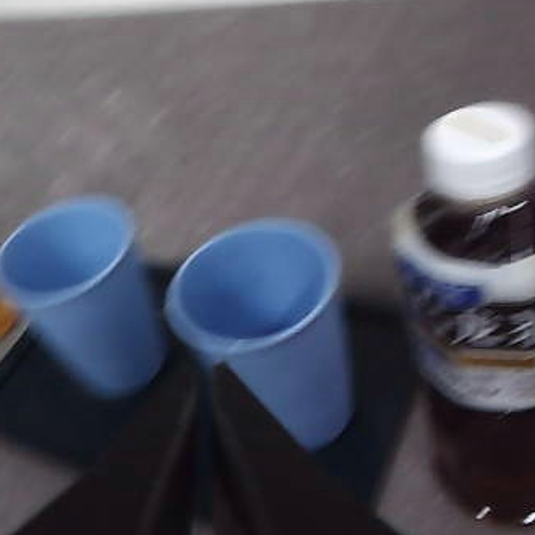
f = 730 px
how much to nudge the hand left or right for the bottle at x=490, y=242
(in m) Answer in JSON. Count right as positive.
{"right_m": 0.094}
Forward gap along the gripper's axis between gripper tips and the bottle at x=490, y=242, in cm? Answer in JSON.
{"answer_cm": 11.5}
